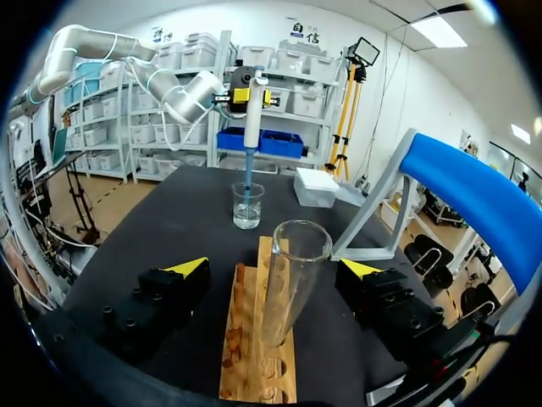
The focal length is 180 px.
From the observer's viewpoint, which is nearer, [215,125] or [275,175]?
[275,175]

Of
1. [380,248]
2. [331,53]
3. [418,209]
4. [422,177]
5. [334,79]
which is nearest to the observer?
[422,177]

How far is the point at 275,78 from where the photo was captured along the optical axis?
1671 mm

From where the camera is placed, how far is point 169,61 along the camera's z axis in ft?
3.975

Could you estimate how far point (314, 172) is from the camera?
0.544m

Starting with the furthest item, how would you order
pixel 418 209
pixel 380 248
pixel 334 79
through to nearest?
pixel 418 209, pixel 334 79, pixel 380 248

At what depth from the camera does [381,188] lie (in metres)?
0.248

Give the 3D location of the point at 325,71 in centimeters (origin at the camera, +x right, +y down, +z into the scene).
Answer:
(48.6, -120.9, 134.7)

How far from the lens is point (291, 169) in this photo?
223.6 centimetres

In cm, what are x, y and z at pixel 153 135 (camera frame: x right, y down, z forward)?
(-146.5, -76.3, 170.6)

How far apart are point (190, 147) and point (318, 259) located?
1.950 meters

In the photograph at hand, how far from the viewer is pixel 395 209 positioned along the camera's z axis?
1772 mm

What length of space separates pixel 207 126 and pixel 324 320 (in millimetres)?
1976

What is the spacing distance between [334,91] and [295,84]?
0.459 metres

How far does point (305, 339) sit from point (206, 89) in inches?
23.20

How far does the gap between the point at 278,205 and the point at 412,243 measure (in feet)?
3.630

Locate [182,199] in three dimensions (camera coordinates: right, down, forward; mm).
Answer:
(-243, 4, 428)

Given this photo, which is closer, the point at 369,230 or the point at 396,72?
the point at 369,230

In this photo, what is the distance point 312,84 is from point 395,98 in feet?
4.448

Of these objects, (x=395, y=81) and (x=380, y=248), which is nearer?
(x=380, y=248)

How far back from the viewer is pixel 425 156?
0.580 ft

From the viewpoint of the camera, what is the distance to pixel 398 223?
0.294 m

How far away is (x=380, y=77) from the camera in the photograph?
67.71 inches
